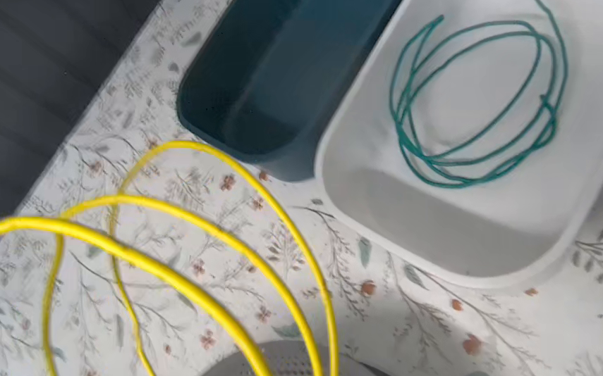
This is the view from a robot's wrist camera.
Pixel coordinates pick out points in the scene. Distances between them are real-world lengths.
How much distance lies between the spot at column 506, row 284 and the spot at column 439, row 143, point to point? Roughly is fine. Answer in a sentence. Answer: The distance from the spot at column 506, row 284 to the spot at column 439, row 143 is 138 millimetres.
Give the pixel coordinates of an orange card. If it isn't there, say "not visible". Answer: not visible
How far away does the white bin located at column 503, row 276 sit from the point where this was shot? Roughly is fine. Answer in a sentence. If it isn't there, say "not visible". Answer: From the viewpoint of this photo, the white bin located at column 503, row 276 is 242 millimetres away.
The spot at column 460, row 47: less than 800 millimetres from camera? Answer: yes
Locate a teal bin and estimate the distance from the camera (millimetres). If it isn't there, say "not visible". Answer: column 298, row 27, 480 millimetres
